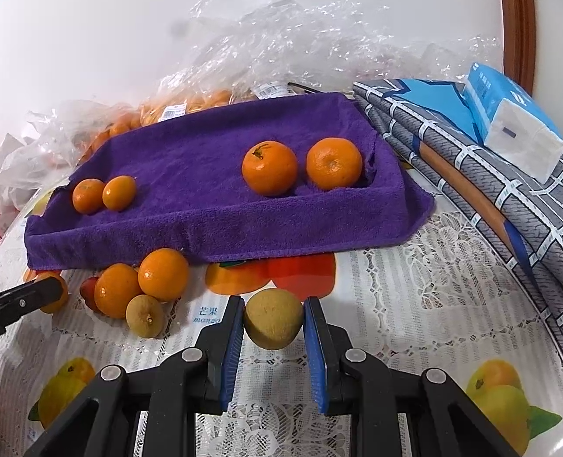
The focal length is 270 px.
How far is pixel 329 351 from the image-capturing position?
0.078 meters

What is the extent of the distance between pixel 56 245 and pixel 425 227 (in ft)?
0.973

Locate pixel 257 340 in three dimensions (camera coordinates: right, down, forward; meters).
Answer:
(-0.010, 0.046, 0.105)

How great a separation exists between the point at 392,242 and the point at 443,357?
3.07 inches

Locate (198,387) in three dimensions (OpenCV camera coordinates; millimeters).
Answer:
(-23, 45, 64)

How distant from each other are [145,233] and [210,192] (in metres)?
0.079

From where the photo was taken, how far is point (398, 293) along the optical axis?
14.0 centimetres

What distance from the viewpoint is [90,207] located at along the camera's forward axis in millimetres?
232

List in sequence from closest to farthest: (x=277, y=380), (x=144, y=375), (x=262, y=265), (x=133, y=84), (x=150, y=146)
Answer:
(x=144, y=375) → (x=277, y=380) → (x=262, y=265) → (x=150, y=146) → (x=133, y=84)

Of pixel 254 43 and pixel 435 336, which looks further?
pixel 254 43

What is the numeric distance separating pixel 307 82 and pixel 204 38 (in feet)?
0.704

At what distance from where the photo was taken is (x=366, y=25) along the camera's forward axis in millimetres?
328

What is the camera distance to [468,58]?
12.80 inches

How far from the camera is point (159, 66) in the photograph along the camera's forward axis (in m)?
0.401

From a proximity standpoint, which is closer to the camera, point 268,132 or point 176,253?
point 176,253

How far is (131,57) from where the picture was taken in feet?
1.264

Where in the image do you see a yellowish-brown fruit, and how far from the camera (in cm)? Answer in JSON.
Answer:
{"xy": [274, 320], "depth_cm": 10.1}

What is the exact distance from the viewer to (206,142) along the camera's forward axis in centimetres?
31.0
